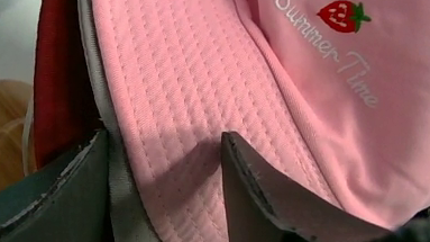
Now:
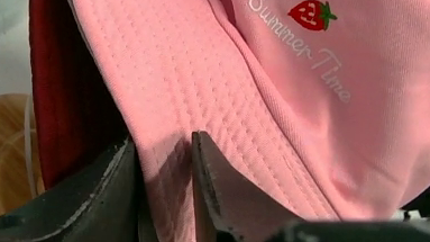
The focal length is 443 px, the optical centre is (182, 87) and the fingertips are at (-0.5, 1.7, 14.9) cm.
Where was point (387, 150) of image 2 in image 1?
[416, 156]
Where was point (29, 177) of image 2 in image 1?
[25, 169]
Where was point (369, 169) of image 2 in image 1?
[396, 175]
